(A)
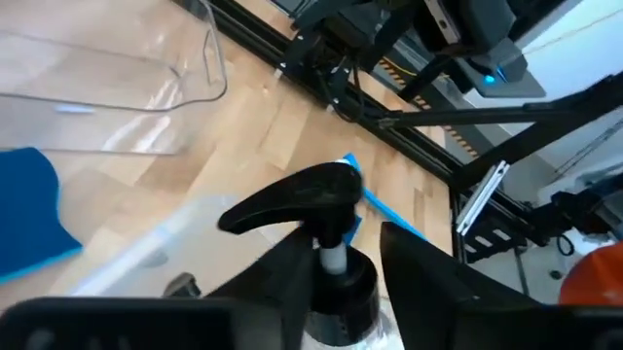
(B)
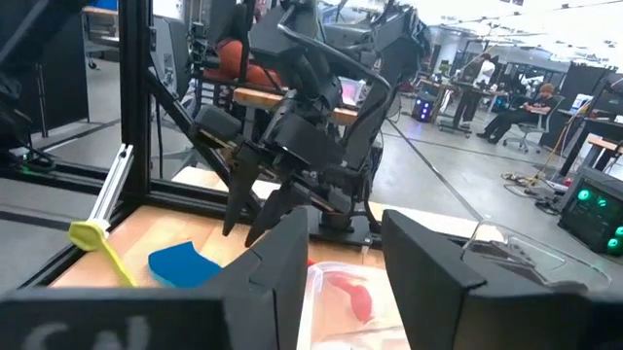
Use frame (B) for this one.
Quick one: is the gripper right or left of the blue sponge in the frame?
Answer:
right
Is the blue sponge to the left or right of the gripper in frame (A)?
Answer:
left
